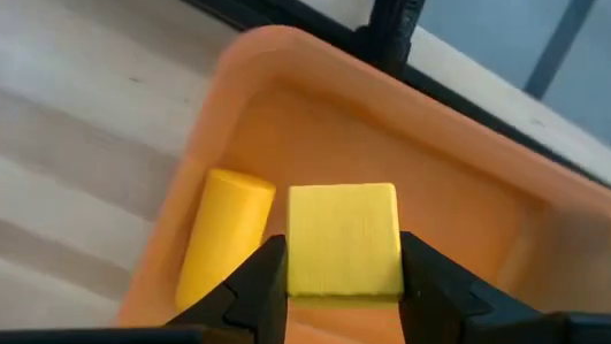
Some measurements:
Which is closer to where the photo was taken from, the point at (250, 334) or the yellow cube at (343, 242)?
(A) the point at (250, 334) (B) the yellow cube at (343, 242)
(A) the point at (250, 334)
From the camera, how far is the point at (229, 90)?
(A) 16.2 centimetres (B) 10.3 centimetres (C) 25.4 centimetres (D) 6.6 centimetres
(A) 16.2 centimetres
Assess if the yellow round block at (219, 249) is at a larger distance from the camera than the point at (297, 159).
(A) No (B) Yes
(A) No
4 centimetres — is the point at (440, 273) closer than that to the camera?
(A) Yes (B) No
(B) No
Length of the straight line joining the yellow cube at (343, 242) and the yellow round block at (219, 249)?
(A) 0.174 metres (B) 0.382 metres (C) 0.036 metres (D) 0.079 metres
(D) 0.079 metres
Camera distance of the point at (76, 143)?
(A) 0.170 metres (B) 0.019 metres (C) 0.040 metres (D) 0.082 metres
(A) 0.170 metres
